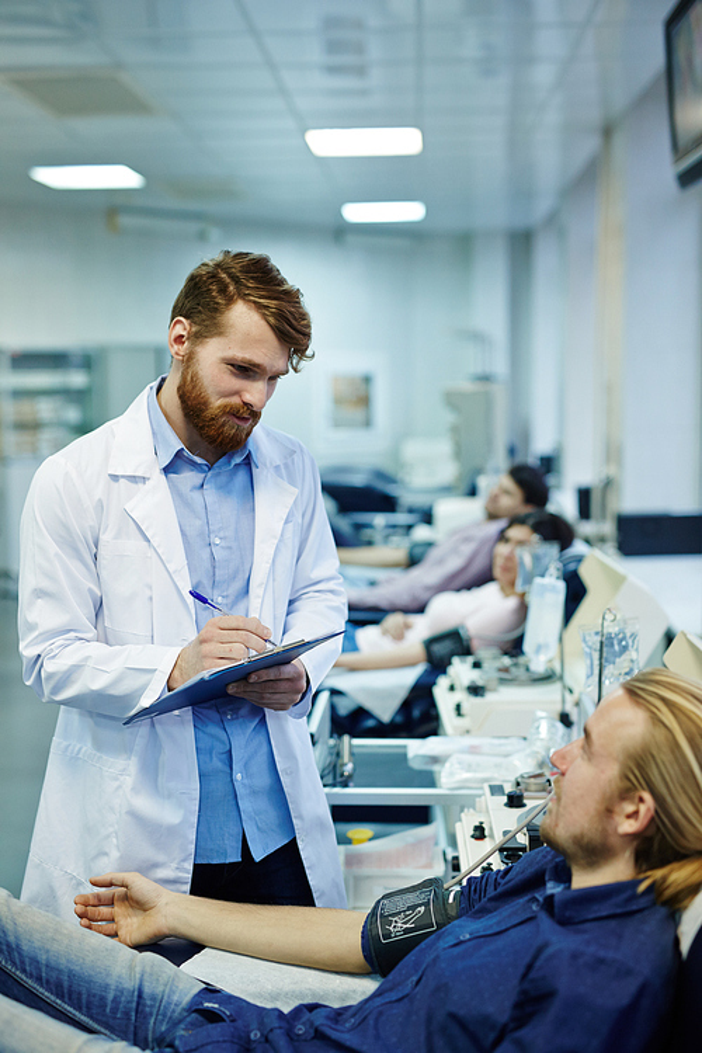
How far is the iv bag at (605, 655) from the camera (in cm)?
178.8
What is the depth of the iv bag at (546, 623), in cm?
236.5
